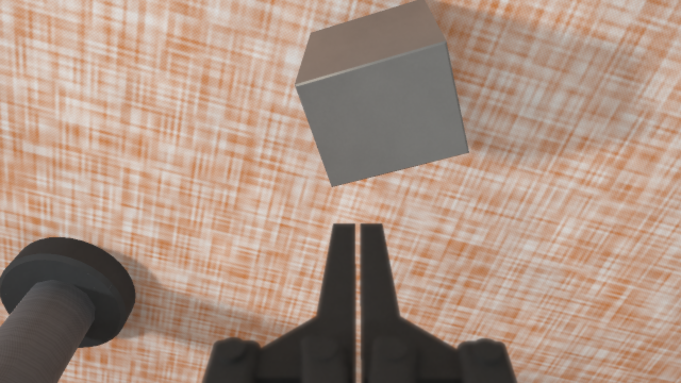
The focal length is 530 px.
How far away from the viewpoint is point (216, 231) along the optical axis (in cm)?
37.0

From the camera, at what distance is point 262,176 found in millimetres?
346

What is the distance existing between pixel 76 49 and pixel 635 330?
0.43m

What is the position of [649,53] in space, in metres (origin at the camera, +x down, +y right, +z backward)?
(-0.077, 0.174, -0.298)

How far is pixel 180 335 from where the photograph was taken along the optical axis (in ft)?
1.39

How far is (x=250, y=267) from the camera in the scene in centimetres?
38.6

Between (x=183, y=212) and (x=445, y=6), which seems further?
(x=183, y=212)

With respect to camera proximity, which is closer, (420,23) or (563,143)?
(420,23)

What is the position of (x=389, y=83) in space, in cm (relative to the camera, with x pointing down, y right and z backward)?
(-4.5, 2.1, -22.1)

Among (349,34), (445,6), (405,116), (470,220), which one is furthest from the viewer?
(470,220)

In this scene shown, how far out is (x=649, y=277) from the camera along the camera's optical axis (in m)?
0.38

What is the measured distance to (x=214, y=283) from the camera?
0.40m

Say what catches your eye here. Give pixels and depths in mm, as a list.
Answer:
- box [381,94]: 223 mm

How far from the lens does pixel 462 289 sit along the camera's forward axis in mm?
390

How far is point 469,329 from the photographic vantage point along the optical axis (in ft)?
1.35

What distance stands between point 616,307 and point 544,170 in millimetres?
137

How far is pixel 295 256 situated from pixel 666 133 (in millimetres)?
251

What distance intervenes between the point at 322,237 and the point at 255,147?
0.08 metres
